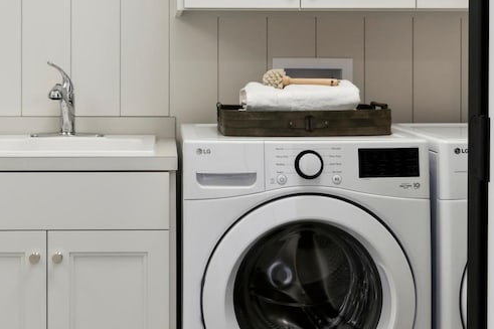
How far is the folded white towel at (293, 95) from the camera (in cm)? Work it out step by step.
Opposite edges: (240, 97), (359, 94)
Physical size ≈ 36.0 cm
Size in the image = √((359 - 240)² + (97 - 94)²) = 119 px
Focal length ≈ 790 px
Distance = focal length · physical size / size in the image = 790 · 36.0 / 119 = 239.0 cm
